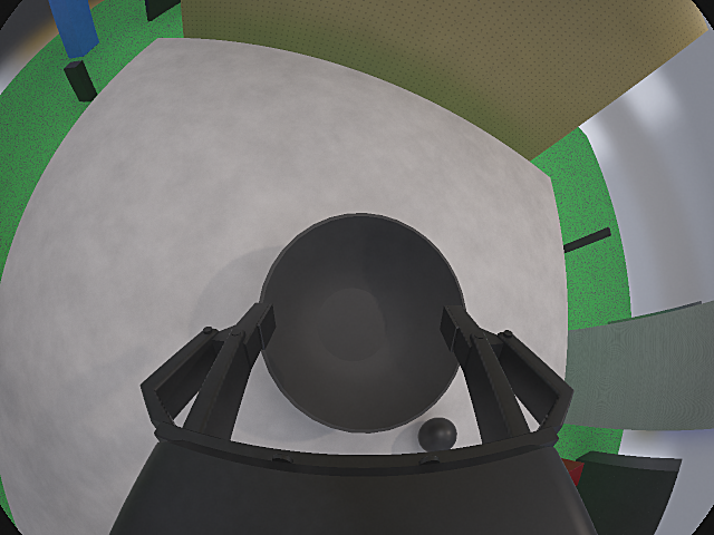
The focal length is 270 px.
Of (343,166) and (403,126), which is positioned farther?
(403,126)

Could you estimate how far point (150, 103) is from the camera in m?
0.249

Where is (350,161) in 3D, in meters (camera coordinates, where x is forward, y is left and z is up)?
(0.317, 0.008, 0.134)

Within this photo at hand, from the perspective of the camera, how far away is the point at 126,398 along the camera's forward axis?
0.171m

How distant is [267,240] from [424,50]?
0.470 metres

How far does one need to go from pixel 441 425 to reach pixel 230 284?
9.98 inches

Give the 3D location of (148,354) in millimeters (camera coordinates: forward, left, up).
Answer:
(193, 201, -84)

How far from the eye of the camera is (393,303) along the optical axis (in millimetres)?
277

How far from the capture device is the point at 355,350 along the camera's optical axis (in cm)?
25.5

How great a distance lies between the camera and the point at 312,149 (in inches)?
11.99

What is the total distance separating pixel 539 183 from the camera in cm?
46.3

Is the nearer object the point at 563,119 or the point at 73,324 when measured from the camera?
the point at 73,324

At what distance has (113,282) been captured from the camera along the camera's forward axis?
19.5cm

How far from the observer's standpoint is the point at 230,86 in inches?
11.57

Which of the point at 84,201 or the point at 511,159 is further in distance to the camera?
the point at 511,159

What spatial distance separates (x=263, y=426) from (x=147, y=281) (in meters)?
0.183

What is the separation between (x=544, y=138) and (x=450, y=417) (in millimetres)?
652
